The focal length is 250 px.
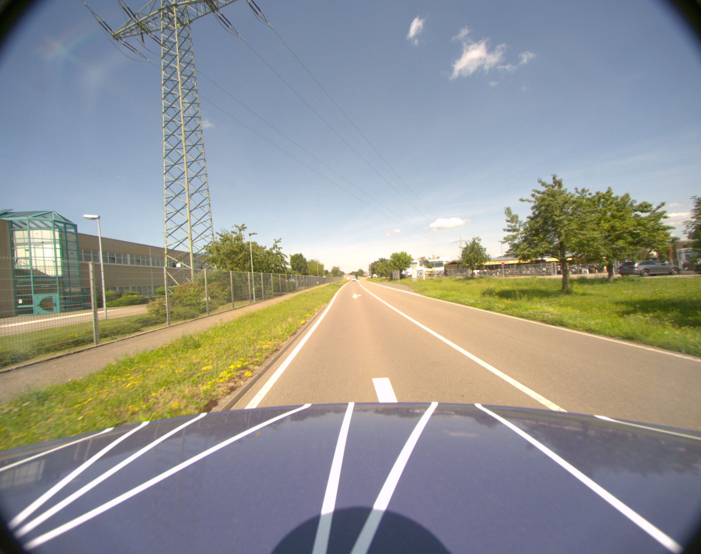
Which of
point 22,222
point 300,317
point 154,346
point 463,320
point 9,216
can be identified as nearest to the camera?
point 154,346

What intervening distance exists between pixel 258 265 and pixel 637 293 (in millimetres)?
23847

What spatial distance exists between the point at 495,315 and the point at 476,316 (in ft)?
2.66

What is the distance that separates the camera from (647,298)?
9814 mm

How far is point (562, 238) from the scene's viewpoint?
1049cm

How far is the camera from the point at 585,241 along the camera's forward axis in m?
10.2

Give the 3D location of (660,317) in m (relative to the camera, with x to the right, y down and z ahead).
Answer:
(9.46, 1.14, 7.54)

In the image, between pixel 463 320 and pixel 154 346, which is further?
pixel 463 320

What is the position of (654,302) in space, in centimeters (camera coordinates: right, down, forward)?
(1135, 84, 924)

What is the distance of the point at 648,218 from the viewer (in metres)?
15.5

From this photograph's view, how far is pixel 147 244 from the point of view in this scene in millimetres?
45670

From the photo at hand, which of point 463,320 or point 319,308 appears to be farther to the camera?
point 319,308

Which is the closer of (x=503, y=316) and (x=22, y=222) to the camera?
(x=503, y=316)

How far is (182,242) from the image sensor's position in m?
22.5

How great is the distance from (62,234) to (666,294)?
54.5 meters

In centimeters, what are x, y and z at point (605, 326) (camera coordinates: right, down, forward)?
(682, 125, 661)

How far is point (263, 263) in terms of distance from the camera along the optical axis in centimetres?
2105

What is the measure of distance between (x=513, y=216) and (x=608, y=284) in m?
9.56

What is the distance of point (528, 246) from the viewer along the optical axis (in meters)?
12.0

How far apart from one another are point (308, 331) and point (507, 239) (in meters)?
11.5

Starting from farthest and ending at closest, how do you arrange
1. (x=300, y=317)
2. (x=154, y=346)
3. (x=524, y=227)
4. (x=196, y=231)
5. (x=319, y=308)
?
(x=196, y=231)
(x=524, y=227)
(x=319, y=308)
(x=300, y=317)
(x=154, y=346)

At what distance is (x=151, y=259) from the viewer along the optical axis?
4631cm

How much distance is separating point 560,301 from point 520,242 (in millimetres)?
3321
